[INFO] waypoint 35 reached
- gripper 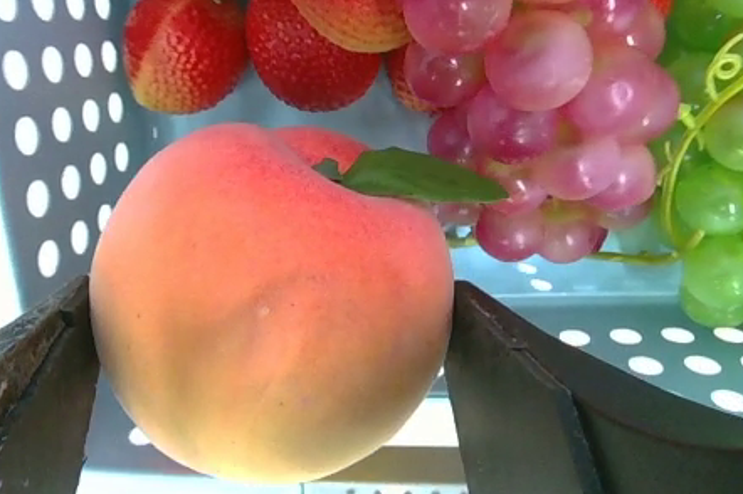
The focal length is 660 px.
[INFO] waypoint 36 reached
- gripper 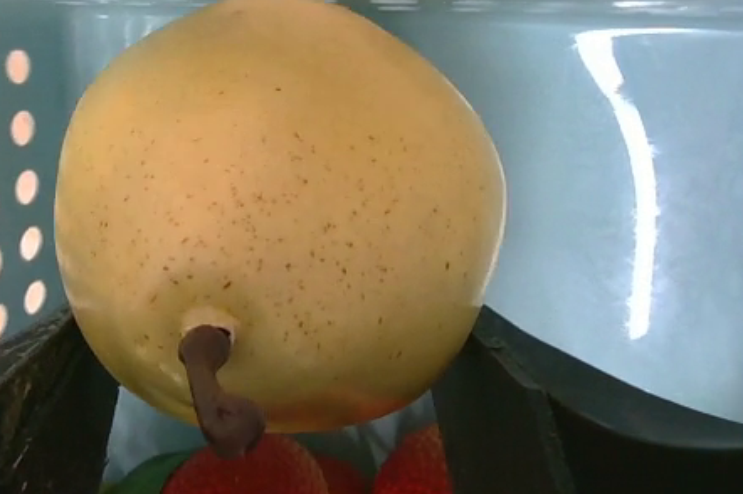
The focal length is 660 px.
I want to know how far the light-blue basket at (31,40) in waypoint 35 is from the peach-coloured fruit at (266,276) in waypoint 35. I'd say 0.083 meters.
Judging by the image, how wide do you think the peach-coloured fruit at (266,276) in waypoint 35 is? Somewhere near 0.067 meters.
